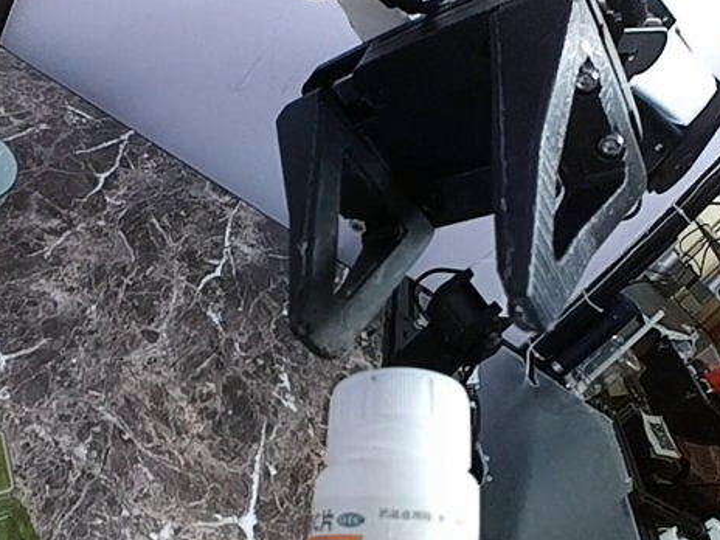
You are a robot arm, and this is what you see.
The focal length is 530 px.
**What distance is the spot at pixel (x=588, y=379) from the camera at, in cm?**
It's roughly 90 centimeters from the lens.

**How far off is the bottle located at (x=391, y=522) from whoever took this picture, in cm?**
Maybe 8 centimeters.

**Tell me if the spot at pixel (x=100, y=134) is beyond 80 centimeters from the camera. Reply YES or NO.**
NO

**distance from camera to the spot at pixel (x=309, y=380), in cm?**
Around 52 centimeters.

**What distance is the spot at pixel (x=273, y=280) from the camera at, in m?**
Roughly 0.60 meters.

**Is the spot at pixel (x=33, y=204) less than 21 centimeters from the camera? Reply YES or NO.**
NO

